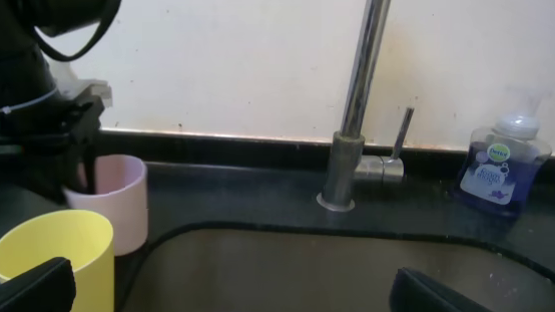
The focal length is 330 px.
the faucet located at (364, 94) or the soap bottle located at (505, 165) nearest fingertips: The faucet
